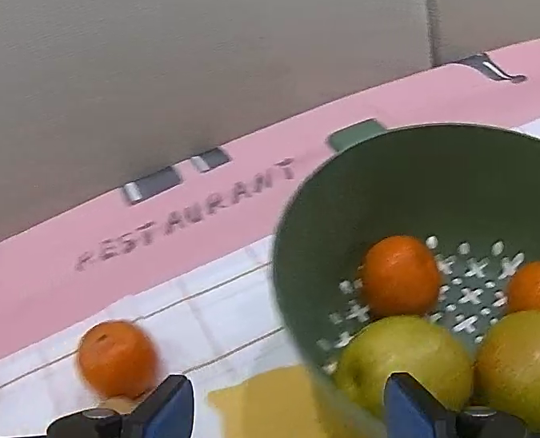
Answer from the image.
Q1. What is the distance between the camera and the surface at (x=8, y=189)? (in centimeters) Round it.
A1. 42 cm

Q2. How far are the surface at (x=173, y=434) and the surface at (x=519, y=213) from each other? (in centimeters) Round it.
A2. 27 cm

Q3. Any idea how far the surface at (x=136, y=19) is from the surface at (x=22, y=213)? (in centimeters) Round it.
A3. 17 cm

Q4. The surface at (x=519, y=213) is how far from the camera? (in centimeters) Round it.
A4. 33 cm

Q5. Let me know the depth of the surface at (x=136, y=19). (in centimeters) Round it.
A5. 42 cm

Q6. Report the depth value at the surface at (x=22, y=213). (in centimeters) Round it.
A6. 43 cm

